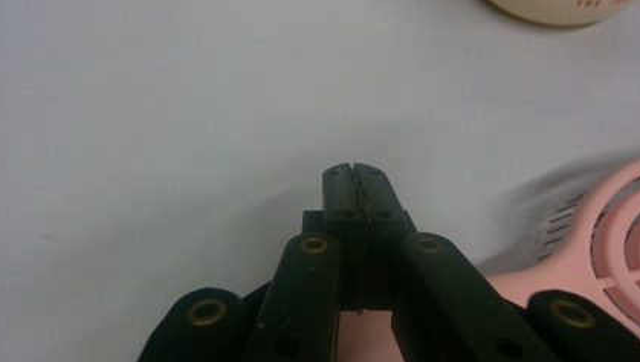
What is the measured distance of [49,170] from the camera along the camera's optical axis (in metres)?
0.156

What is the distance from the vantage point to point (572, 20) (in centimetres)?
17.8

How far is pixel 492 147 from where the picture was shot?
15.7 cm

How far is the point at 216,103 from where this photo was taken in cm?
17.0

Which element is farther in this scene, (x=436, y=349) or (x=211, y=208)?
(x=211, y=208)

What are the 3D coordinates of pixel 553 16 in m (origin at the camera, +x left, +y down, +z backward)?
(-0.126, -0.089, -0.177)

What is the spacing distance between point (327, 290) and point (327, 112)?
0.120m

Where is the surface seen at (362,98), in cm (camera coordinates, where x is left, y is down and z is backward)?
(-2.2, -4.2, -17.0)

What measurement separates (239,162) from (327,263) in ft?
0.327

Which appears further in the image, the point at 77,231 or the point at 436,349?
the point at 77,231

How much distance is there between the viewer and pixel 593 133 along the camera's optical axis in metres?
0.159

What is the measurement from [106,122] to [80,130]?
0.50 inches

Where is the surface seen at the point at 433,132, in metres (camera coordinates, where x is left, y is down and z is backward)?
(-0.055, -0.024, -0.161)

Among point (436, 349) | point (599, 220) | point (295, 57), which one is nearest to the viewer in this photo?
point (436, 349)

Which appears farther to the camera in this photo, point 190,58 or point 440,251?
point 190,58

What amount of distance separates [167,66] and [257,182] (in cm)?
8.9

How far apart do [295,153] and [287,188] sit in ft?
0.060

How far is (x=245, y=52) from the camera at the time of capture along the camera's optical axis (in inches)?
7.24

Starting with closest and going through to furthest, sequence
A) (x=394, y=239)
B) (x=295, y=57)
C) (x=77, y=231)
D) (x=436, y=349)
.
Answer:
1. (x=436, y=349)
2. (x=394, y=239)
3. (x=77, y=231)
4. (x=295, y=57)

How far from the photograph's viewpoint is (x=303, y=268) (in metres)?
0.066

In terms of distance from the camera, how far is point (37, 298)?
0.433 ft

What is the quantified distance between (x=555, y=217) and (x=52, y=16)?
29.2cm

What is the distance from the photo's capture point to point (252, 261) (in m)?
0.137
